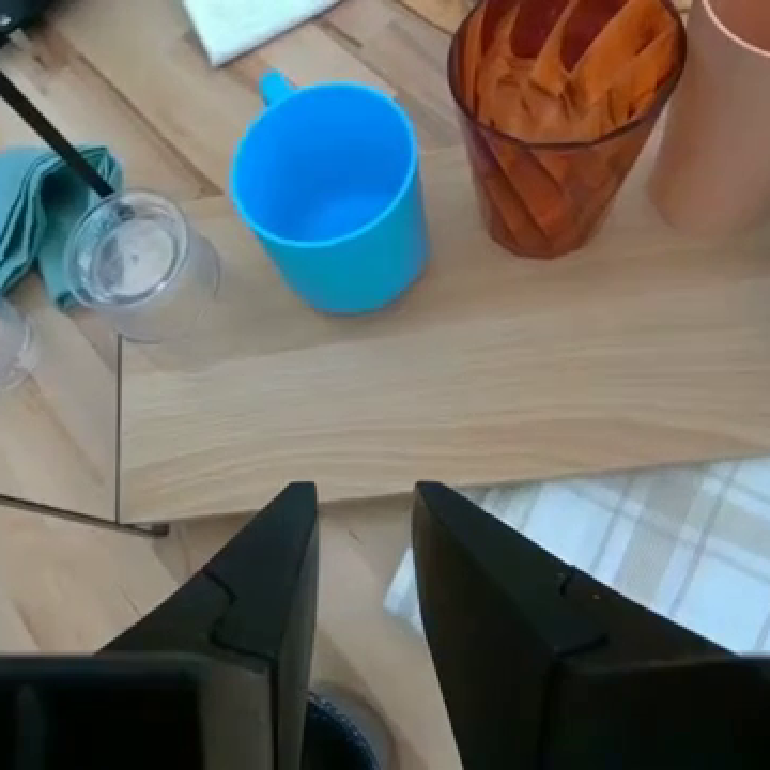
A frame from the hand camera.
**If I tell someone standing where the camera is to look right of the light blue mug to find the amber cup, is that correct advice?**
Yes

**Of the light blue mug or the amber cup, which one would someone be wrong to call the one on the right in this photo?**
The light blue mug

